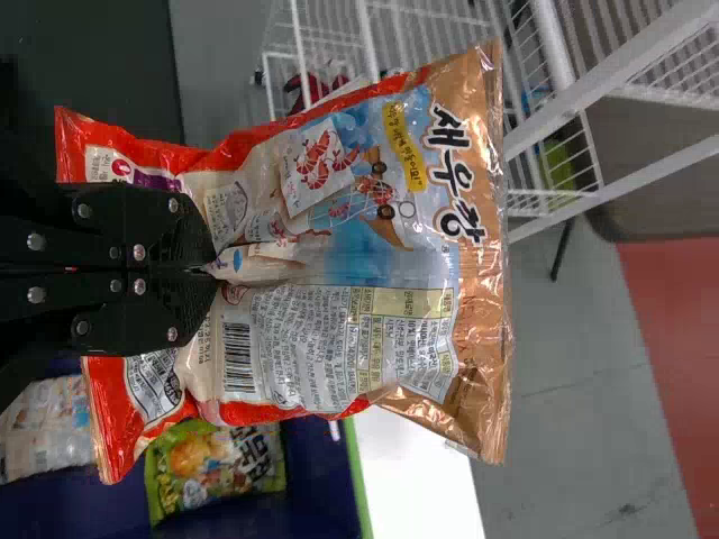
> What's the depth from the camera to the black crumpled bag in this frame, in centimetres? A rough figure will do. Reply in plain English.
I can't answer that: there isn't a black crumpled bag in the photo.
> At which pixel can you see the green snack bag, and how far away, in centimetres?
212,465, 41 cm
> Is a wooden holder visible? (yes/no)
No.
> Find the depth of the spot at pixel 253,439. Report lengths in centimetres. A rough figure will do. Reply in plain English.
The camera is separated from the spot at pixel 253,439 by 42 cm.
